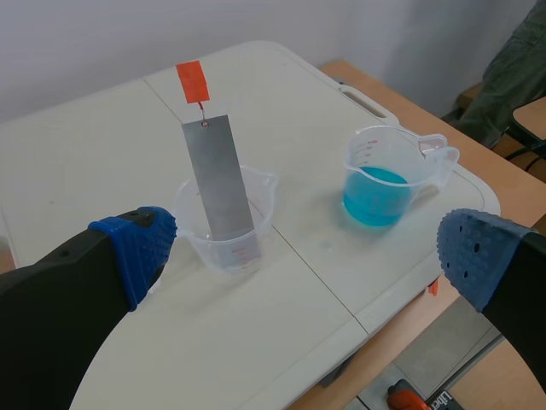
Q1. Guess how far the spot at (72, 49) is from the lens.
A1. About 61.9 cm from the camera.

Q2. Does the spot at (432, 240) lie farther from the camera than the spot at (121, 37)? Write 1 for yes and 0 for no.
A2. 0

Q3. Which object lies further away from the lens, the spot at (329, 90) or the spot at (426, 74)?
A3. The spot at (426, 74) is the farther one.

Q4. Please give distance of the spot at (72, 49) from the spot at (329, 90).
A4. About 48.4 cm, straight-line.

